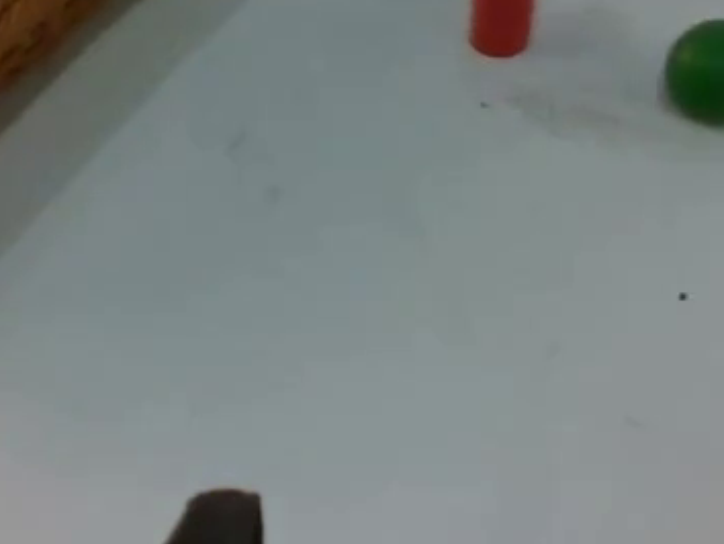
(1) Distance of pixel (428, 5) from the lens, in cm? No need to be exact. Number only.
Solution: 61
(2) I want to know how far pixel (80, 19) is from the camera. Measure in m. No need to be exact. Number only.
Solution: 0.60
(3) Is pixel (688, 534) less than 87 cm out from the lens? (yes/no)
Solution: yes
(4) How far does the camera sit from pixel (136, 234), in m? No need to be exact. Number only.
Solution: 0.52
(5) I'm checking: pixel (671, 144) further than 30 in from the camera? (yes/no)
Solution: no
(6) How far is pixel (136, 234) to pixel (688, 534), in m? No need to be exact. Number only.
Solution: 0.25
